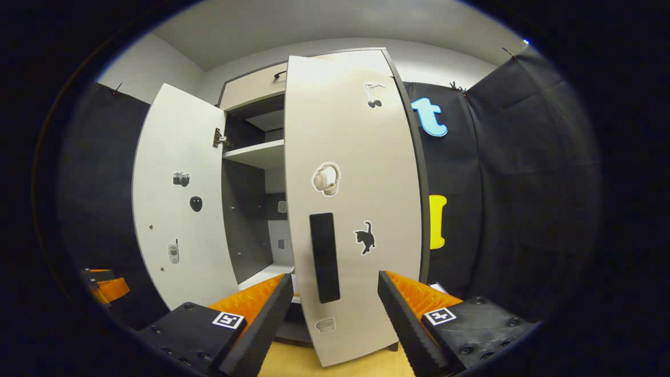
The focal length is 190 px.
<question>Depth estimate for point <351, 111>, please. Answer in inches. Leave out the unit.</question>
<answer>11.5</answer>
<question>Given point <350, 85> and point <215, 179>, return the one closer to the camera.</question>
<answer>point <350, 85></answer>
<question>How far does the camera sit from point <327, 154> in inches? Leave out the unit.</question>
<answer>10.4</answer>
